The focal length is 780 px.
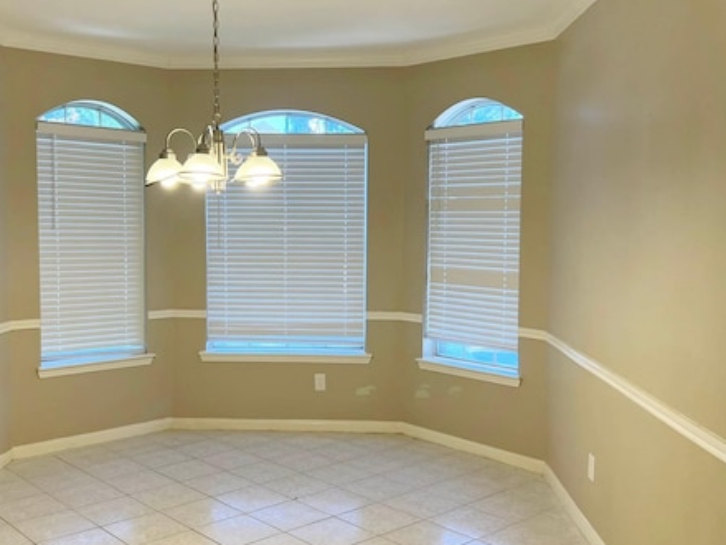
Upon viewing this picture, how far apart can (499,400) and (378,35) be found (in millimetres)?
2367

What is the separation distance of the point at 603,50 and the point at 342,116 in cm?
216

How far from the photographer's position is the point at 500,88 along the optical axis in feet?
16.0

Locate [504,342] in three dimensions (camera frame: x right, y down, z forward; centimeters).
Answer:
(88, 44, 497)

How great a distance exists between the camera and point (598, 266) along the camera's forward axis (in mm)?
3665

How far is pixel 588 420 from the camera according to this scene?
149 inches

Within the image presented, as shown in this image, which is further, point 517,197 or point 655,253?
point 517,197

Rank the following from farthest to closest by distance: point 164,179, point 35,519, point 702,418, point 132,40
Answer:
point 132,40, point 35,519, point 164,179, point 702,418

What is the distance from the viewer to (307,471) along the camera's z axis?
4701mm

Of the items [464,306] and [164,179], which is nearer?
[164,179]

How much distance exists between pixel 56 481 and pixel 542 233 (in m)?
3.18

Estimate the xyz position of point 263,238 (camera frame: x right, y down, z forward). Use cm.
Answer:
(-71, -24, 555)

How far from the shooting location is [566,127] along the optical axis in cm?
430

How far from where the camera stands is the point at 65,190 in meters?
4.95

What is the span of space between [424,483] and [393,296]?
1.44m

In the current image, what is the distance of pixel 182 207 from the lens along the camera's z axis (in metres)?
5.46

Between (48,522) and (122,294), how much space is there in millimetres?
1844

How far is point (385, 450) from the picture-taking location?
16.9 ft

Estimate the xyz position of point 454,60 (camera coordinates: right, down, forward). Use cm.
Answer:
(58, -136, 510)

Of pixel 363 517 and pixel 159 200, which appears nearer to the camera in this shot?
pixel 363 517

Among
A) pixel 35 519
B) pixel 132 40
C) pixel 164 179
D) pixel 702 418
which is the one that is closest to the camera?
pixel 702 418

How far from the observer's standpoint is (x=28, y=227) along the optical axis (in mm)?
4778

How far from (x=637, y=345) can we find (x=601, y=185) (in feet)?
2.86
